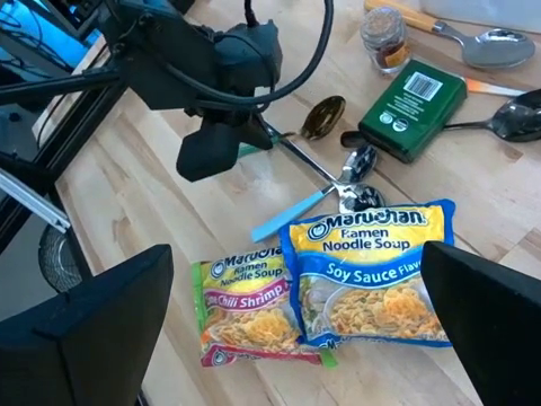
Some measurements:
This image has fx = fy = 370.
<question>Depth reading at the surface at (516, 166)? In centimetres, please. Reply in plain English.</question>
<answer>I'd estimate 30.2cm.</answer>
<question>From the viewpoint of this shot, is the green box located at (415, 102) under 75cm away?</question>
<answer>Yes</answer>
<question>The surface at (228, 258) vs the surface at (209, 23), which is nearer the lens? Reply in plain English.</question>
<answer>Looks like the surface at (228, 258).</answer>
